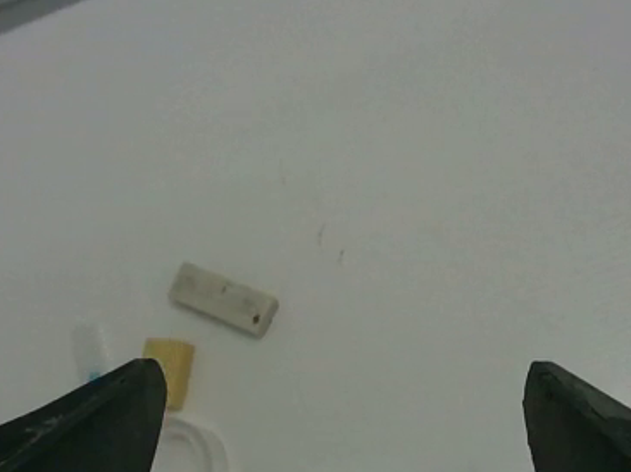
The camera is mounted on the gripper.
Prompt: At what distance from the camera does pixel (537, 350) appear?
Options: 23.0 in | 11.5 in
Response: 11.5 in

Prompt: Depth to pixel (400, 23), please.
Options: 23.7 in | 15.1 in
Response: 15.1 in

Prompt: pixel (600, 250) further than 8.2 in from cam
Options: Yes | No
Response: Yes

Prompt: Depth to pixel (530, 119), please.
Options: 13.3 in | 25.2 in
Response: 13.3 in

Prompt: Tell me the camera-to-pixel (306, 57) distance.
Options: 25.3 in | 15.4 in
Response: 15.4 in

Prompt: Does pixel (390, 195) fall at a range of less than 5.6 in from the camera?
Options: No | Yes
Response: No

